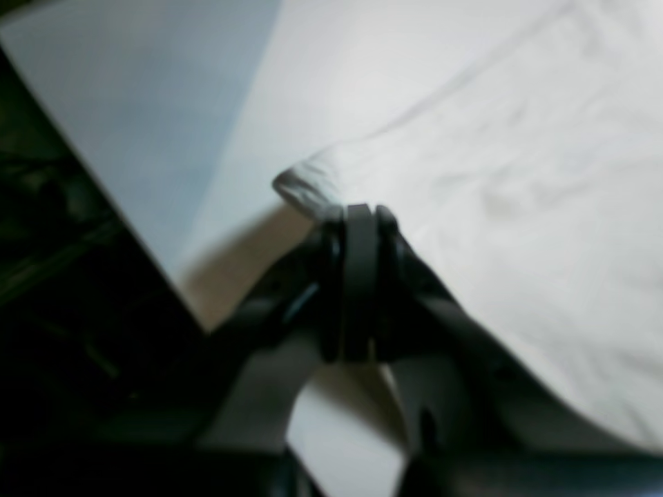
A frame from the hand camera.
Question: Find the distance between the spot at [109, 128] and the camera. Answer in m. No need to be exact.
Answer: 0.21

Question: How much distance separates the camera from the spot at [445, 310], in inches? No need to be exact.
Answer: 3

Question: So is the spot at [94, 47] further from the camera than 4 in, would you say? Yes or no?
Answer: Yes.

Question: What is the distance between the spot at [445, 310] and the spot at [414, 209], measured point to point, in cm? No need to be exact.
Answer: 14

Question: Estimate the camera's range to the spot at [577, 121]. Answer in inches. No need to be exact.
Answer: 10

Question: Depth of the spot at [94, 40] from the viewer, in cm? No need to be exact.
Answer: 22

